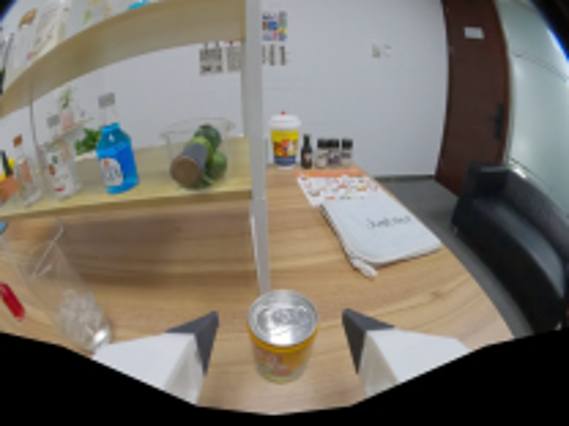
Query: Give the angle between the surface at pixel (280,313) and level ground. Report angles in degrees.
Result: 3°
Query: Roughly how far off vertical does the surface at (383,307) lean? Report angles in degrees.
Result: 90°
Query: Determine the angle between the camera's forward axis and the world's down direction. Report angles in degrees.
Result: 58°
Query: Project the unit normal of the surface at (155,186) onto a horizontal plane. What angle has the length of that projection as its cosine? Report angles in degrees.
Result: 89°
